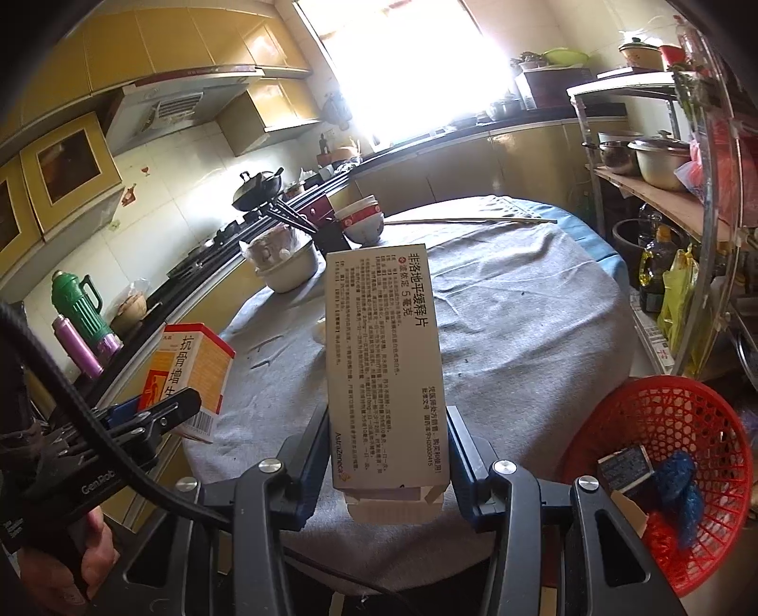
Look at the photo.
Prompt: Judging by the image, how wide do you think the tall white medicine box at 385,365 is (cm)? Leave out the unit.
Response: 4.5

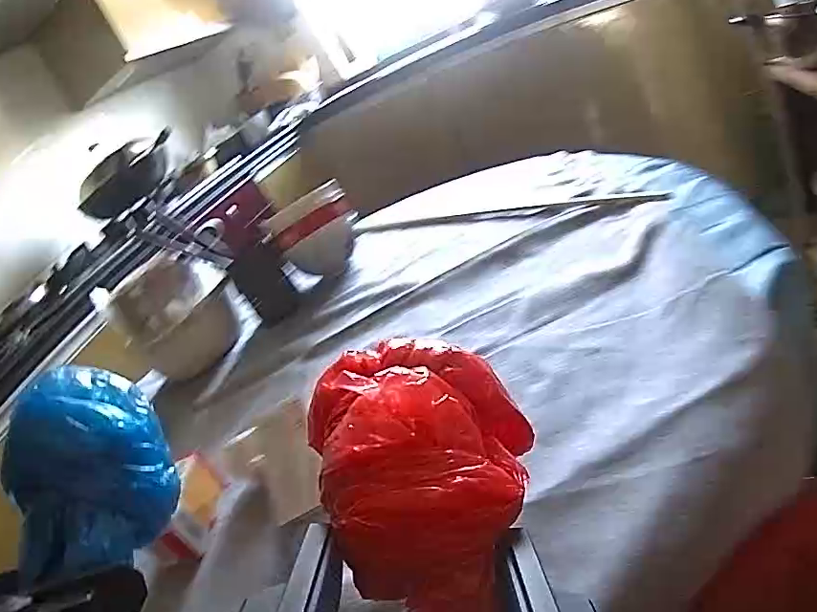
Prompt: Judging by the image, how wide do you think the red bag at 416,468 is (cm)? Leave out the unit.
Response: 4.1

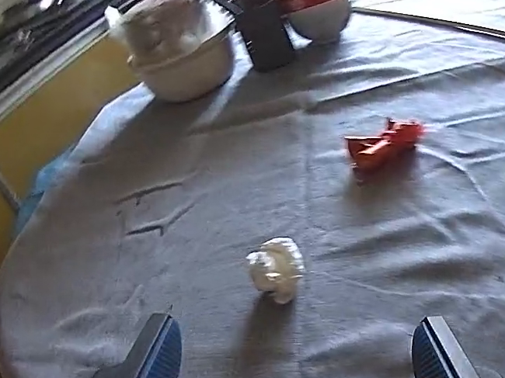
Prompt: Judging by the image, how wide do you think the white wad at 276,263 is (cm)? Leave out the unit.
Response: 4.0

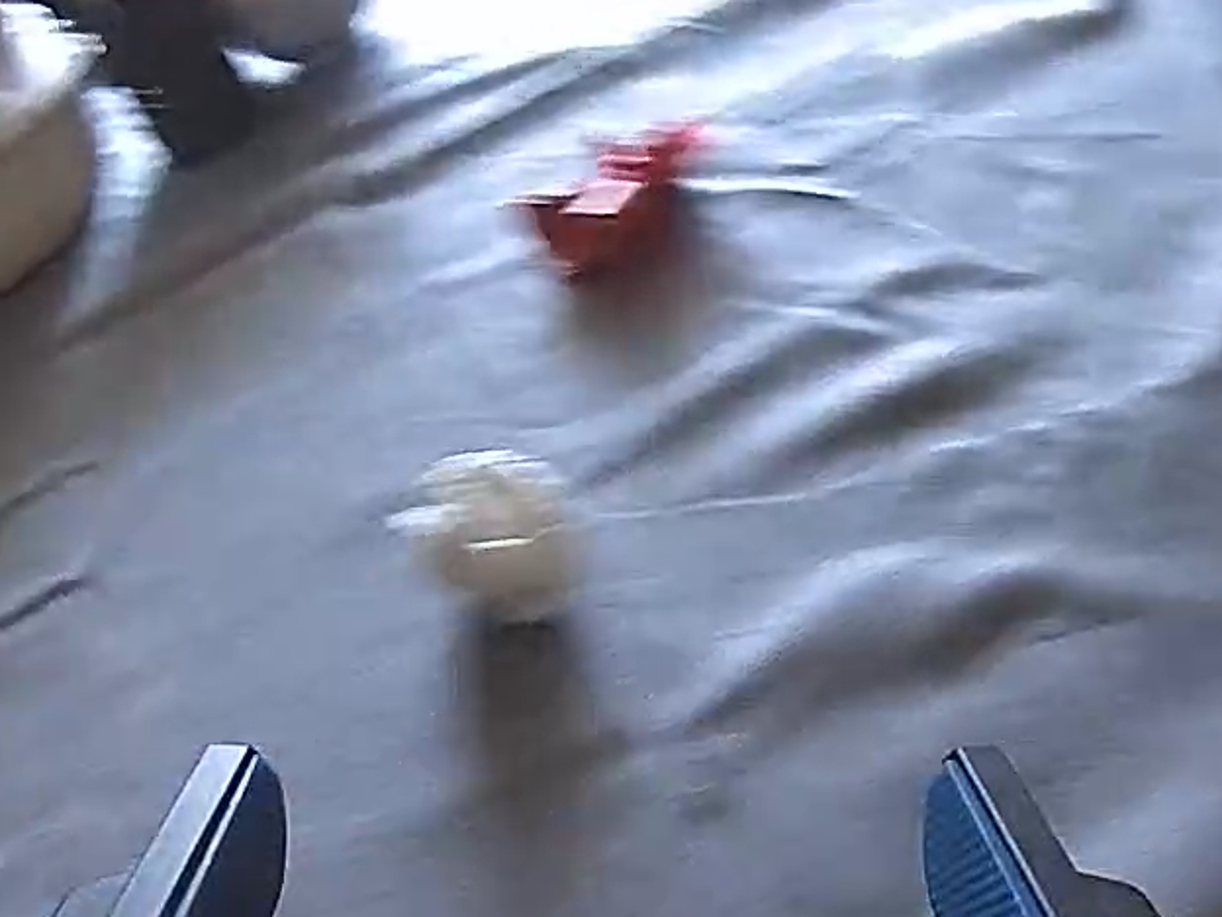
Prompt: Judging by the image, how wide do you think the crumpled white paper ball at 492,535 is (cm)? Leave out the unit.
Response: 5.4

